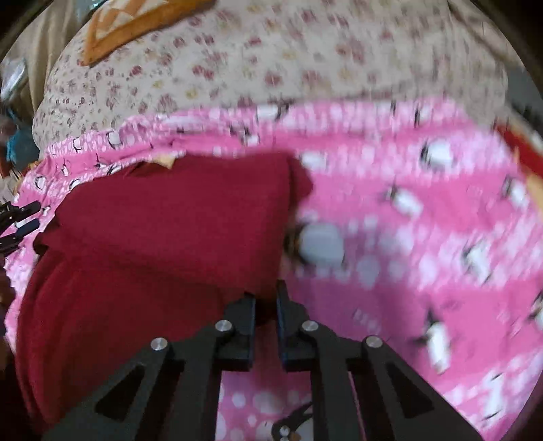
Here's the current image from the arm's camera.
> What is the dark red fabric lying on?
A pink patterned cloth
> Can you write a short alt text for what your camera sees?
A robot gripper reaches towards crumpled dark red fabric lying on a patterned cloth.
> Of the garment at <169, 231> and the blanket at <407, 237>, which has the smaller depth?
The blanket
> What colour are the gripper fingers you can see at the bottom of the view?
Black
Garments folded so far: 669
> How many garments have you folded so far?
669 garments
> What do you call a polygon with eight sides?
A polygon with eight sides is called an octagon.
